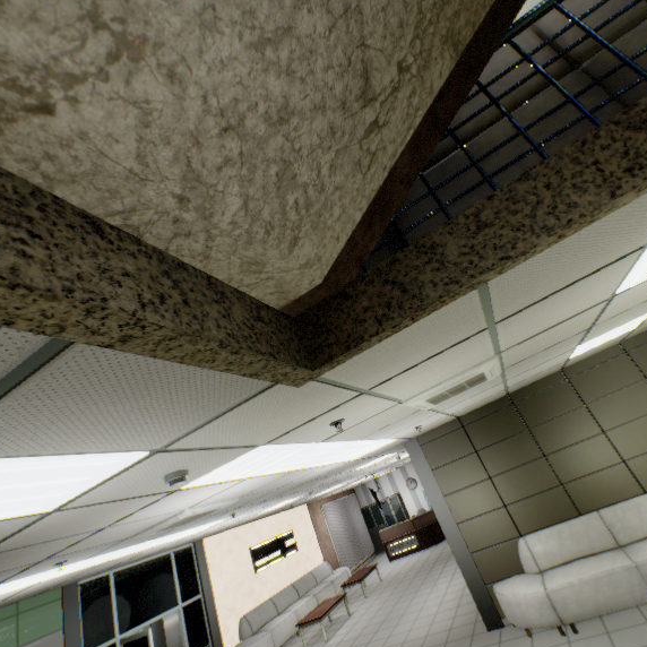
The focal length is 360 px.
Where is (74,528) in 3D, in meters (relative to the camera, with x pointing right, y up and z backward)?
(-2.11, -1.75, -3.10)

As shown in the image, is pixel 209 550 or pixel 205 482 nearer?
pixel 205 482

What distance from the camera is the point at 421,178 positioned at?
1.98m

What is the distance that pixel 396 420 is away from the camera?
4416mm

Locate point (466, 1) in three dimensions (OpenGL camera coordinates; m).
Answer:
(0.58, 1.28, -1.47)

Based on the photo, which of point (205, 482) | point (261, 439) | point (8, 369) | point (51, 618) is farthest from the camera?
point (51, 618)

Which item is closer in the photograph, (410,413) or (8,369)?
(8,369)

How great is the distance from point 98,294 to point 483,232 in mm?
1361

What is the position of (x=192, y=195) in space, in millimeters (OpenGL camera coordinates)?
(-361, 354, -1036)

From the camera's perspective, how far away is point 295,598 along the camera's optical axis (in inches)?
449

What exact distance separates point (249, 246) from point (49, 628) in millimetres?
9280

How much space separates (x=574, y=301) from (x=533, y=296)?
716 millimetres

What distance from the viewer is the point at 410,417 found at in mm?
4670

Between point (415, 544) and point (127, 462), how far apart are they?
15422 mm

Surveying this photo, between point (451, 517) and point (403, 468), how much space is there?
12765 millimetres

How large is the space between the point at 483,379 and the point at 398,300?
2.74 m

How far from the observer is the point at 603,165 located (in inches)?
52.3

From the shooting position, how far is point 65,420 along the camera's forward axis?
142 cm

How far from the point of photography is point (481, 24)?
1.61m

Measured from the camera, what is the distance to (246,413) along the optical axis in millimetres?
2124

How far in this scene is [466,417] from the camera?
22.4 feet

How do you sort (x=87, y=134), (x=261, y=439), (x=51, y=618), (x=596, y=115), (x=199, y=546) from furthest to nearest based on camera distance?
1. (x=199, y=546)
2. (x=51, y=618)
3. (x=261, y=439)
4. (x=596, y=115)
5. (x=87, y=134)

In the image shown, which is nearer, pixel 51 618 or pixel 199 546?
pixel 51 618
